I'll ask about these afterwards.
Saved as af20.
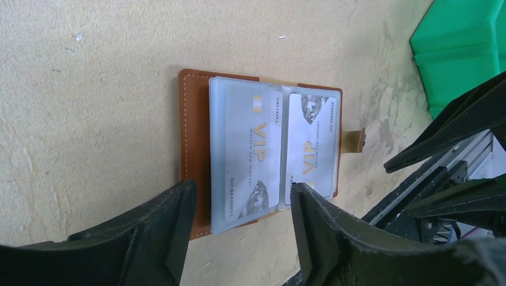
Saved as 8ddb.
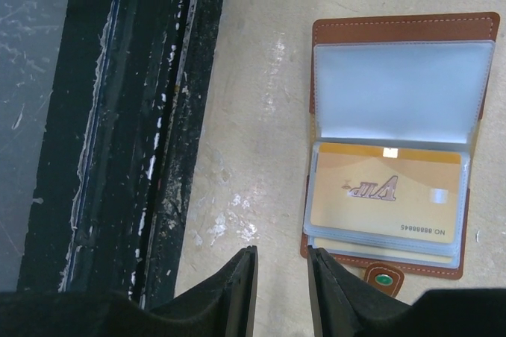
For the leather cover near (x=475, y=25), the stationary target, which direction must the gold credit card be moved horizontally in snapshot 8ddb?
Right
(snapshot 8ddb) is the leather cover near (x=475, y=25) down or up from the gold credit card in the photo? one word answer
Up
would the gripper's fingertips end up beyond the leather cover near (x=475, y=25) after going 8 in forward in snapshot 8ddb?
Yes
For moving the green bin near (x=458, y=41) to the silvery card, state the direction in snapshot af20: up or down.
Down
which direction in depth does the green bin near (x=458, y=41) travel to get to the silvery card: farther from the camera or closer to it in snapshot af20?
Closer
